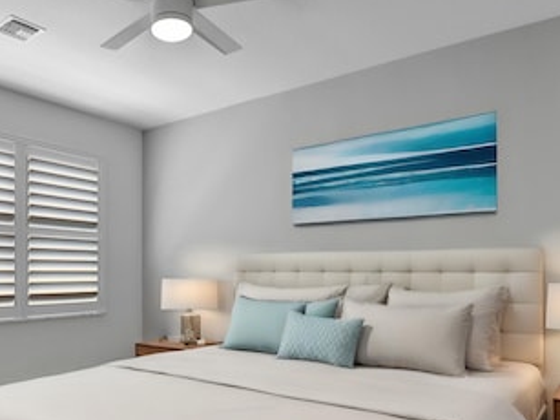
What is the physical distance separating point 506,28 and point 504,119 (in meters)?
0.53

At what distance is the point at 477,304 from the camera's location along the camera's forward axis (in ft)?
10.5

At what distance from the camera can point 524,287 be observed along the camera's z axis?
3.37m

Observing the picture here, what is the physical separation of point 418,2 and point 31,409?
2.84 metres

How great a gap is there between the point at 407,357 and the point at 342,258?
1136 mm

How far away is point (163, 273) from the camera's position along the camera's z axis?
501 cm

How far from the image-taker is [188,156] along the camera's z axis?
195 inches

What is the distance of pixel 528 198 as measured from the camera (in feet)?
11.6

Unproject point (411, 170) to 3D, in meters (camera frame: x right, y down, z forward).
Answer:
(0.83, -0.24, 3.84)

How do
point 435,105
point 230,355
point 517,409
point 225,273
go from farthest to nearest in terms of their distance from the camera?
1. point 225,273
2. point 435,105
3. point 230,355
4. point 517,409

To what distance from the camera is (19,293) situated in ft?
12.8

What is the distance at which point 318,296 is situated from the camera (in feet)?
11.7

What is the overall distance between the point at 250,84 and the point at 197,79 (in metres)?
0.43

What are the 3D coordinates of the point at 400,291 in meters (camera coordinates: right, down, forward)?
(0.72, 0.52, 3.45)

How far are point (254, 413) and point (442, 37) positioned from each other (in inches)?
108

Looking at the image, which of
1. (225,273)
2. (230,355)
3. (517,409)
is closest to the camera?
(517,409)

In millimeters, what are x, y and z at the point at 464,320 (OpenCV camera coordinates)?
(940, 600, 2980)

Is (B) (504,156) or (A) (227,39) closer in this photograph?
(A) (227,39)

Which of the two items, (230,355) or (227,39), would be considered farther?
(230,355)

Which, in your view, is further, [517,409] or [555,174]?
[555,174]

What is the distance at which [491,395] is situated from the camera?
237 cm

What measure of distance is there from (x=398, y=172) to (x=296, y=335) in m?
1.43

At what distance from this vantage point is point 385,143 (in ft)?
13.0
